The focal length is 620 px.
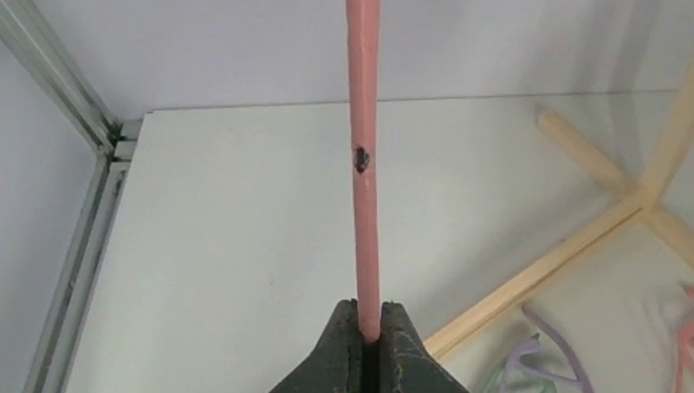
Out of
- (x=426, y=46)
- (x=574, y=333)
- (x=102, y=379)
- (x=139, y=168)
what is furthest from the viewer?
(x=139, y=168)

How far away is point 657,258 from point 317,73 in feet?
1.24

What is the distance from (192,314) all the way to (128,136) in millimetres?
263

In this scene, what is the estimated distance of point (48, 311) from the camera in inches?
25.15

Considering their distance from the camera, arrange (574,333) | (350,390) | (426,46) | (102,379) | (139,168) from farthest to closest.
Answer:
(139,168), (426,46), (102,379), (574,333), (350,390)

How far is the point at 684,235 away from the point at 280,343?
0.37 m

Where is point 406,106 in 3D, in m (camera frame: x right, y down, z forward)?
(0.065, -0.096, 0.672)

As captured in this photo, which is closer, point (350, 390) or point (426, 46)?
point (350, 390)

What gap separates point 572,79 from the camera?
0.63 metres

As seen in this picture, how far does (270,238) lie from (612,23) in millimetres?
383

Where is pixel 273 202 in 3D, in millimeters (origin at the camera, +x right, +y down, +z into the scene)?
(-74, 7, 632)

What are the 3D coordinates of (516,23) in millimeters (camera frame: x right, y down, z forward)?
(160, -161, 580)

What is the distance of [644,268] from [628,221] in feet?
0.15

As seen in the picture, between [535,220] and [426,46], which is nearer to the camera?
[535,220]

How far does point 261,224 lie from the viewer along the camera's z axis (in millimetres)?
620

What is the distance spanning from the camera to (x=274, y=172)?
65.3cm

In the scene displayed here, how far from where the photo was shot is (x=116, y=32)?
25.05 inches

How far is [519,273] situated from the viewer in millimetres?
507

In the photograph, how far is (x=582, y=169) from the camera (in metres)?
0.59

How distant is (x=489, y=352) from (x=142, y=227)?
370 millimetres

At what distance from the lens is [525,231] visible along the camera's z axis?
1.863ft

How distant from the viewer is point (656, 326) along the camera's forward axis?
499mm

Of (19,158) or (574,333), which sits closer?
(574,333)
